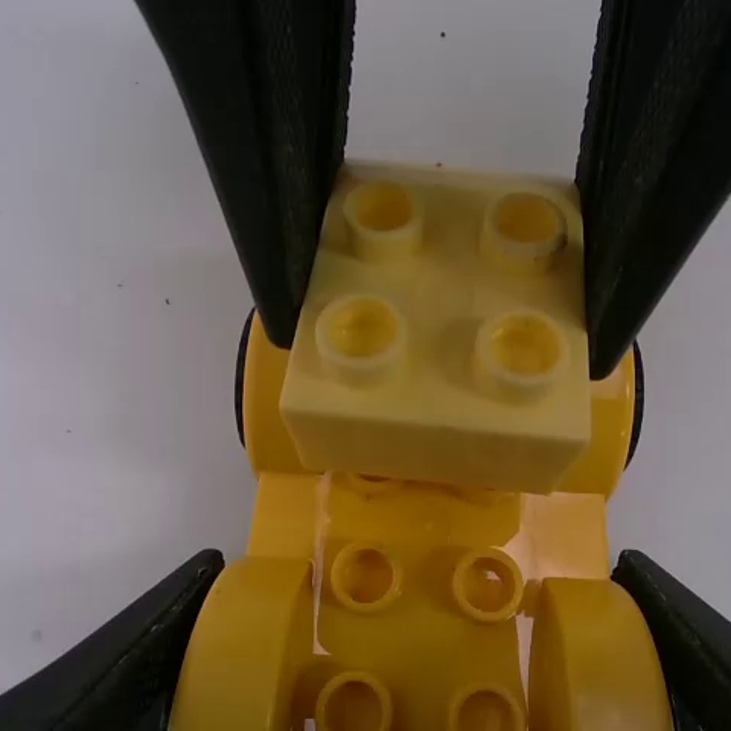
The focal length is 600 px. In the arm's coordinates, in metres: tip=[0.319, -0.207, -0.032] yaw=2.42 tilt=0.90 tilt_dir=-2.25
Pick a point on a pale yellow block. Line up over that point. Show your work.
Pale yellow block: pixel (422, 404)
Going straight down, the gripper lands at: (413, 587)
Offset right in the picture ~ 0.004 m
Offset up in the picture ~ 0.015 m
Picture right, in the arm's axes = (cos(yaw), sin(yaw)) = (cos(2.42), sin(2.42)) = (-0.751, 0.661)
Picture up, in the arm's axes = (-sin(yaw), cos(yaw)) = (-0.661, -0.751)
Move = offset right * picture right + offset up * picture up = 0.004 * (-0.751, 0.661) + 0.015 * (-0.661, -0.751) = (-0.013, -0.009) m
New position = tip + move = (0.319, -0.207) + (-0.013, -0.009) = (0.306, -0.216) m
Distance to move = sqrt((-0.013)**2 + (-0.009)**2) = 0.016 m
Lined up to begin with (within 0.02 m)? 0.016 < 0.02, so yes
